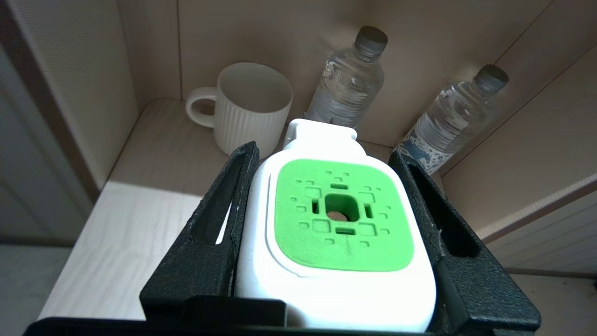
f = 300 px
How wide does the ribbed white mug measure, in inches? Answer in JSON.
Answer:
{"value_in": 4.6}
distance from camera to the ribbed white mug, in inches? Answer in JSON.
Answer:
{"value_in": 15.2}
